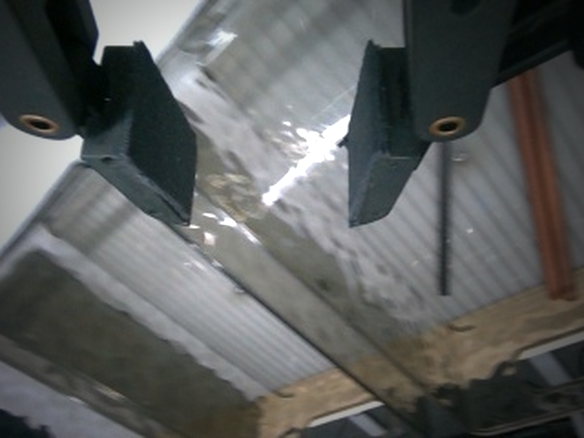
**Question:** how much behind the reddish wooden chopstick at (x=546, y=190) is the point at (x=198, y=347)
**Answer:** 12.8 centimeters

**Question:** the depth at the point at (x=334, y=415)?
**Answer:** 32.2 centimeters

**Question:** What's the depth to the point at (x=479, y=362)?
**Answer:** 25.6 centimeters

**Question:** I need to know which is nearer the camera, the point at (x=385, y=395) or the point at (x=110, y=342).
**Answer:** the point at (x=385, y=395)

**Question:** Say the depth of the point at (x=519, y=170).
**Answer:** 20.7 centimeters

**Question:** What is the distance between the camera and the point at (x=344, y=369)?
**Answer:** 21.2 centimeters

